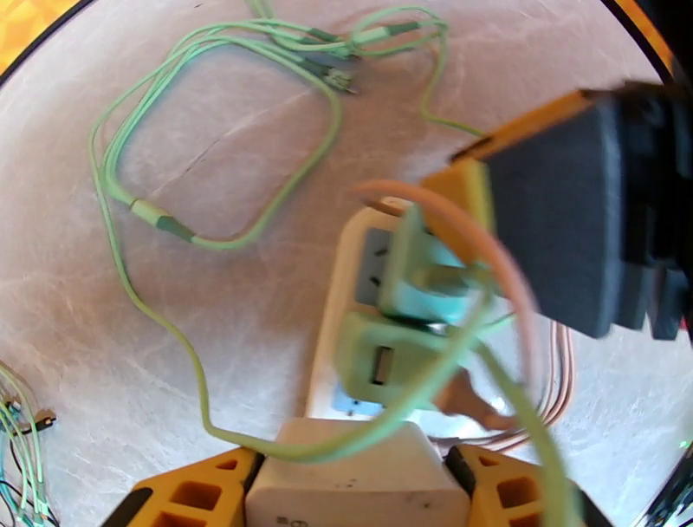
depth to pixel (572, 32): 22.7 cm
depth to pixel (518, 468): 6.9 cm
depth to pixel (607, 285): 7.0 cm
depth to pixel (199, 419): 17.3 cm
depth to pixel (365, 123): 19.5 cm
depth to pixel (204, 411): 17.2 cm
